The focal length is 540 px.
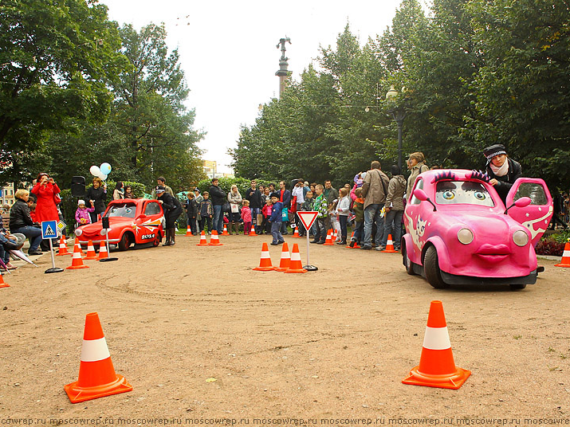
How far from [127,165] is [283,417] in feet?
129

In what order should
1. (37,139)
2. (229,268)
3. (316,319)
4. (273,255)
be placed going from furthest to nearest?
(37,139) → (273,255) → (229,268) → (316,319)

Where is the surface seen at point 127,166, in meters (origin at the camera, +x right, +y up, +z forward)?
(-11.66, 3.53, 40.45)

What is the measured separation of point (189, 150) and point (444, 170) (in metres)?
39.7

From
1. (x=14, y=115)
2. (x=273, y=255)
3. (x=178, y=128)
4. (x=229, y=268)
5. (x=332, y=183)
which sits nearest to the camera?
(x=229, y=268)

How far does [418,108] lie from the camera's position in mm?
23396

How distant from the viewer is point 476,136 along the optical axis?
19445 mm

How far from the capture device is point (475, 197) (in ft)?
29.0

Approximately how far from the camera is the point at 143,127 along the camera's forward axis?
4322cm

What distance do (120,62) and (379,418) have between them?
2797cm

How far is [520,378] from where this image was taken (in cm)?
402

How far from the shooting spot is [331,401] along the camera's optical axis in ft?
12.0

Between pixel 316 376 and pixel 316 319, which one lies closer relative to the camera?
pixel 316 376

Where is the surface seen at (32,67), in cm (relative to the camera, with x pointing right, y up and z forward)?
(-1067, 618, 2310)

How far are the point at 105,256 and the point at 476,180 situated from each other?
944cm

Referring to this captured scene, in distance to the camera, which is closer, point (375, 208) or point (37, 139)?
point (375, 208)

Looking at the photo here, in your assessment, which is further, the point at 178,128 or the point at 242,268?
the point at 178,128

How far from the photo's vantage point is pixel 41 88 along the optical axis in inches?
871

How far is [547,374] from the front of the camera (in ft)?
13.4

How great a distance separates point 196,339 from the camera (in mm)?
5465

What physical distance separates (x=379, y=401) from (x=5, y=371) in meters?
3.20

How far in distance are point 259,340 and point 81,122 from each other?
25261 mm

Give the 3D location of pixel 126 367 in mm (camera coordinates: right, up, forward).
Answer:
(-1336, -1300, 4589)
